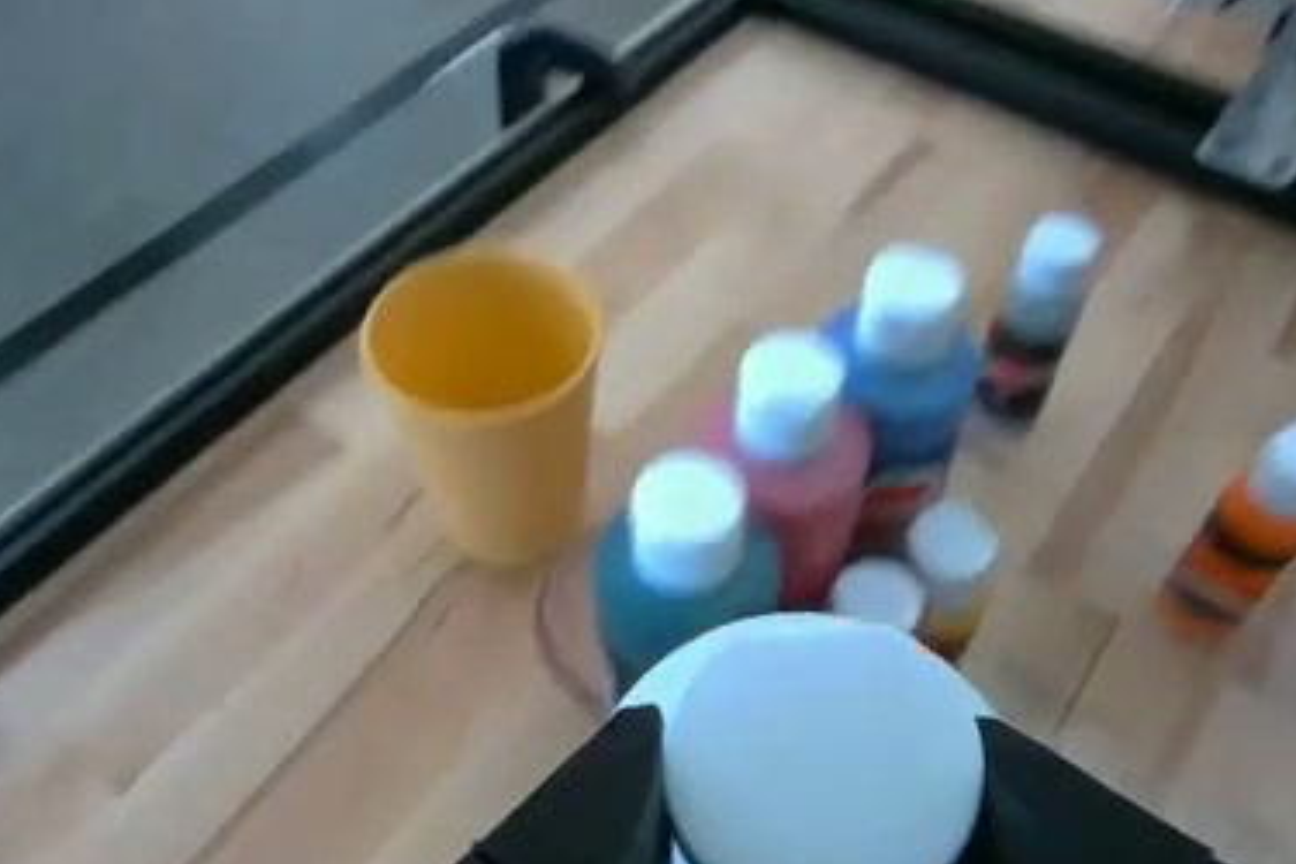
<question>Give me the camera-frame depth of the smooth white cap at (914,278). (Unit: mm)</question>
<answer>The camera is 310 mm from the smooth white cap at (914,278).</answer>
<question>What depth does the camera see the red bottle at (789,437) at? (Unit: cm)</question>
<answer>29.4 cm from the camera.</answer>
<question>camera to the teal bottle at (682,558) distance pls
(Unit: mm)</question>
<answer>265 mm from the camera.</answer>
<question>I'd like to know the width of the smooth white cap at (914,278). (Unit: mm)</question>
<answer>That'd be about 28 mm.</answer>
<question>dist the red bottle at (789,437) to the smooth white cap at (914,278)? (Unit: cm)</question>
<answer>They're about 6.0 cm apart.</answer>
